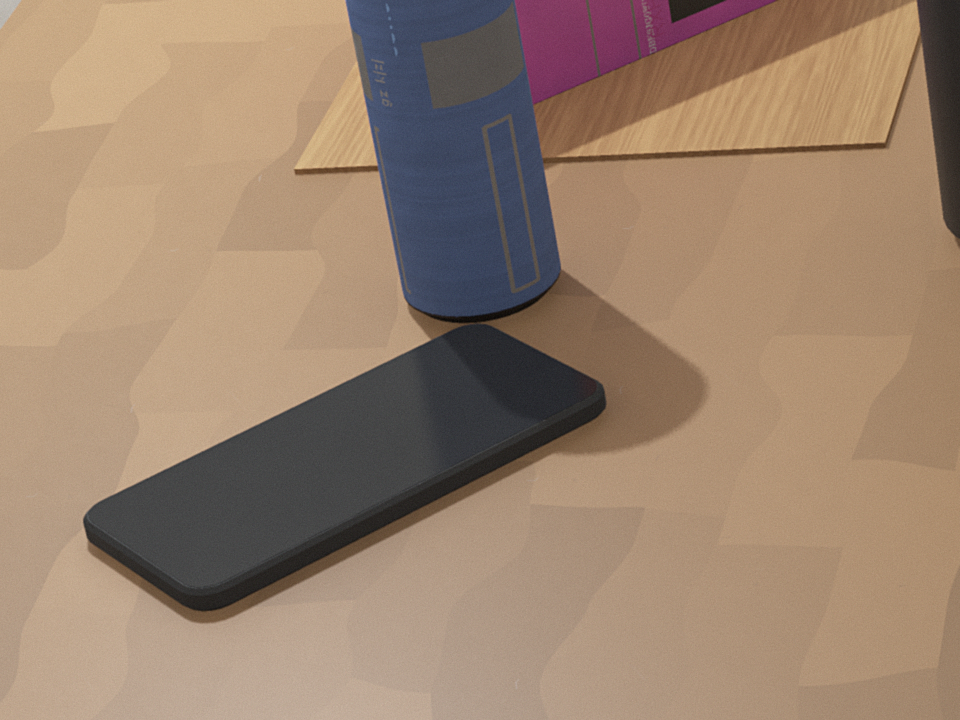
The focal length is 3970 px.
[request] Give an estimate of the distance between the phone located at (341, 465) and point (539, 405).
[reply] 0.06 meters
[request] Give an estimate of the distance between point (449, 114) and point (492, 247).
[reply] 0.05 meters
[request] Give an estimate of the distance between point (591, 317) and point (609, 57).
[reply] 0.18 meters
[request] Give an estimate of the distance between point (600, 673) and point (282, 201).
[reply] 0.35 meters
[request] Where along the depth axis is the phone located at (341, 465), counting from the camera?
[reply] 1.21 meters
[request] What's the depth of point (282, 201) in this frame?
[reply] 1.40 meters
